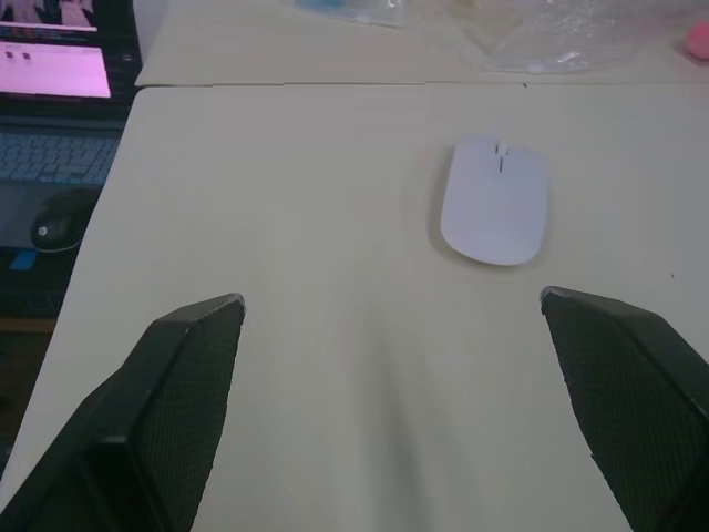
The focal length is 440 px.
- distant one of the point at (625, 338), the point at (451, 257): point at (451, 257)
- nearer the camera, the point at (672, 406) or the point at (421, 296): point at (672, 406)
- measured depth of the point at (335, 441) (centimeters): 16
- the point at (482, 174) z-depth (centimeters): 27
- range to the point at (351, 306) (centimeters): 20
